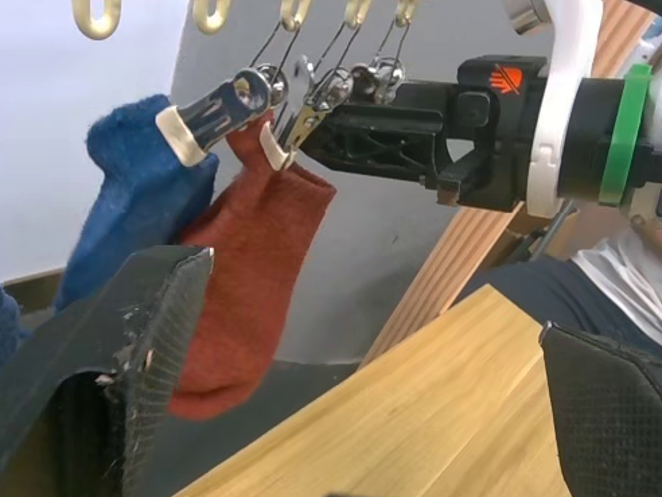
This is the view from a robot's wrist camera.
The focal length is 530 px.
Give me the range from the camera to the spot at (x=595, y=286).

0.953 meters.

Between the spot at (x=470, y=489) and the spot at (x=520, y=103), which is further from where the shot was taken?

The spot at (x=470, y=489).

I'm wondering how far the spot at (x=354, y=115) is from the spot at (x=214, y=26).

0.065 meters.

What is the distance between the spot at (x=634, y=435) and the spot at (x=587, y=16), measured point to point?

0.166 meters.

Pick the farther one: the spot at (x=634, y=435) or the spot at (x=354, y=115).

The spot at (x=354, y=115).

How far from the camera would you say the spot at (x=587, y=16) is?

0.188 meters.

